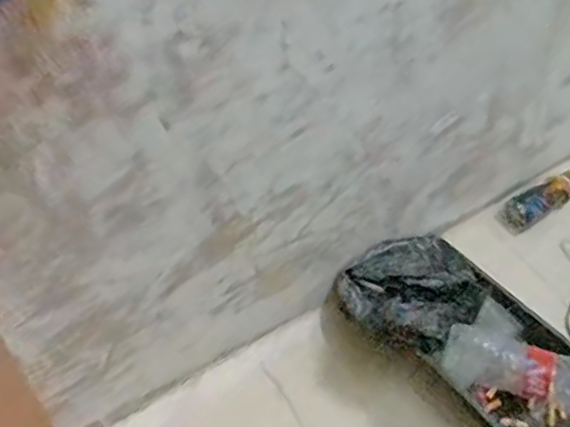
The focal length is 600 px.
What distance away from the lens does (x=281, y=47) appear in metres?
0.516

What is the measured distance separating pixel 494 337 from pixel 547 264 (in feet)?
0.744

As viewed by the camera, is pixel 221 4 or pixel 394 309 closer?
pixel 221 4

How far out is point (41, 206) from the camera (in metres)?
0.527

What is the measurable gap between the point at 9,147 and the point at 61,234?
111 mm

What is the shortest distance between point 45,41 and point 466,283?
60.2 cm

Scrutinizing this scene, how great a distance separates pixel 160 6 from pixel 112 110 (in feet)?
0.306

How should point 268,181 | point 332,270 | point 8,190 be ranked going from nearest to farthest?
point 8,190 < point 268,181 < point 332,270

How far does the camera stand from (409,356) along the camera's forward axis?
30.71 inches

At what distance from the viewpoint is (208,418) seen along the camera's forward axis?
2.764 feet

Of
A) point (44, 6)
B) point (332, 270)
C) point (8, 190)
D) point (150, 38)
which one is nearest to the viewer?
point (44, 6)

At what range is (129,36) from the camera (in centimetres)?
44.5

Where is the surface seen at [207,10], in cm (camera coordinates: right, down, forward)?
(-5.8, -15.6, 46.1)

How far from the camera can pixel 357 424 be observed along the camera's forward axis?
825mm

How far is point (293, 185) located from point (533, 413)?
42.5 centimetres

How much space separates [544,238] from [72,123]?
2.450 ft

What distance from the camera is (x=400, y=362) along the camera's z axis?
0.784 m

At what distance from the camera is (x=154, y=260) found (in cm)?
66.2

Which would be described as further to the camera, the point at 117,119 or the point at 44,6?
the point at 117,119

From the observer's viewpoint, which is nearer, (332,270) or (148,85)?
(148,85)

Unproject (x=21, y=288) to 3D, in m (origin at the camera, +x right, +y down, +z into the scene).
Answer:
(-0.216, 0.058, 0.566)

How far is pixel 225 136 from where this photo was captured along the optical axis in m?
0.586

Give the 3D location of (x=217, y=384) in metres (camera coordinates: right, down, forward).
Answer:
(-0.082, 0.220, 0.861)
